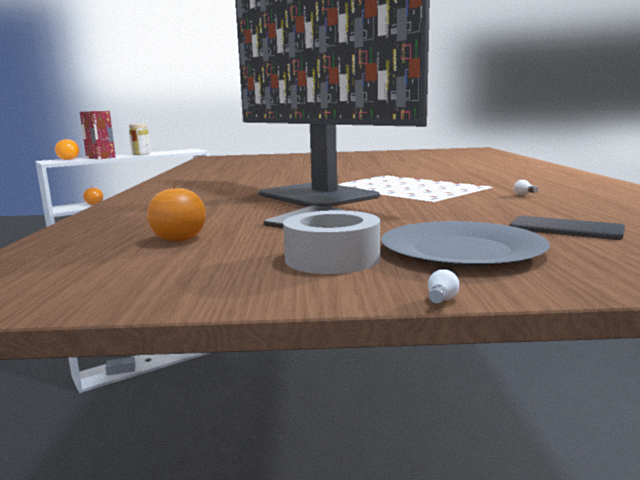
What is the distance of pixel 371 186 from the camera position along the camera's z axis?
1.158m

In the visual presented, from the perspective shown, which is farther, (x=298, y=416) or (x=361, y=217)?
(x=298, y=416)

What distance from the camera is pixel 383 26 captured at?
83.1 centimetres

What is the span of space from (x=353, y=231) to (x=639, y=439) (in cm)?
153.8

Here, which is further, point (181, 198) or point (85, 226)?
point (85, 226)

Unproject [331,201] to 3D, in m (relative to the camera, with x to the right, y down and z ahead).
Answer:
(0.021, -0.070, 0.946)

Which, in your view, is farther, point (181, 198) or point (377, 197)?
point (377, 197)

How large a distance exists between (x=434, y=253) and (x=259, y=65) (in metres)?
0.703

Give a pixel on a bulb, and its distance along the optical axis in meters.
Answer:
(442, 286), 0.470 meters

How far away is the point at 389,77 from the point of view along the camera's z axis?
841 millimetres

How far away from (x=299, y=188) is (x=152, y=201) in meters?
0.434

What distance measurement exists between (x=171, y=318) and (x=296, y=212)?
16.76 inches

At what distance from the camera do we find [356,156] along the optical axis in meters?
1.801

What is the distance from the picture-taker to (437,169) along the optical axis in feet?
4.614

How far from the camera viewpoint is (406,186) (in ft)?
3.752

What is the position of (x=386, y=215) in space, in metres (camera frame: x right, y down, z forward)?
(0.111, -0.041, 0.862)

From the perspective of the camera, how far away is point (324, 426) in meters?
1.715

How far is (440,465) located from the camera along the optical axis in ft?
4.974
